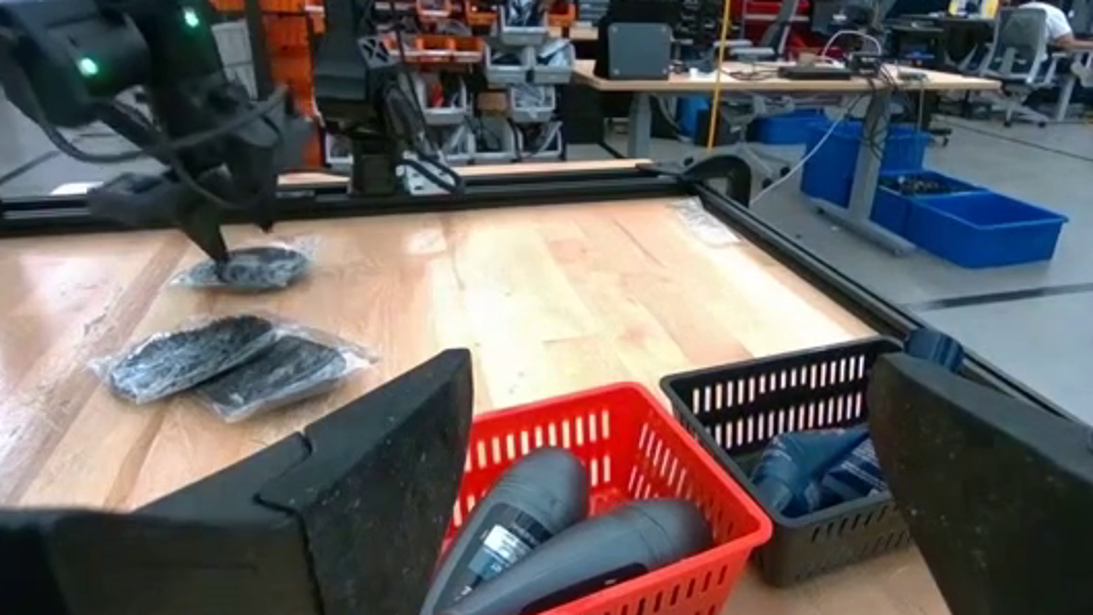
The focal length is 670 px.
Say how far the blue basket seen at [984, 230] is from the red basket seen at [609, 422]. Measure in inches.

about 115.3 inches

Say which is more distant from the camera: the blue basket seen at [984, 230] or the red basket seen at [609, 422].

the blue basket

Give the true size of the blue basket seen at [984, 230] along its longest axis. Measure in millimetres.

about 645 millimetres

